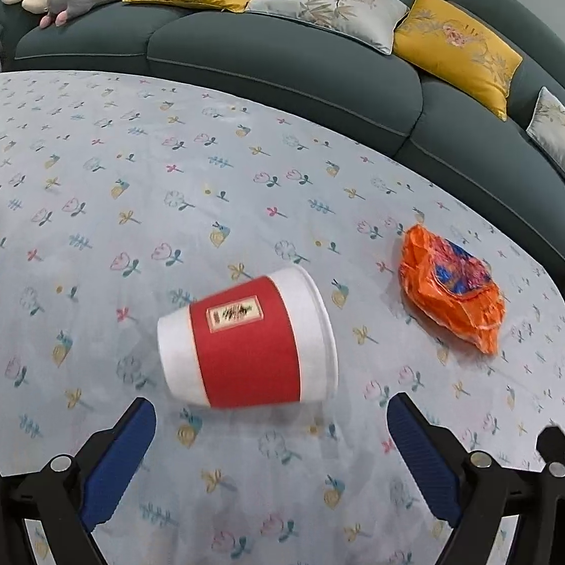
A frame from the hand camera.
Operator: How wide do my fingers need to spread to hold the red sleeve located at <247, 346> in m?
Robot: 0.047 m
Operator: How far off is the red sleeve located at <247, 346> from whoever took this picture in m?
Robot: 0.148 m
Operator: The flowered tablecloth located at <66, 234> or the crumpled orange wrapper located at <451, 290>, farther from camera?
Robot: the crumpled orange wrapper
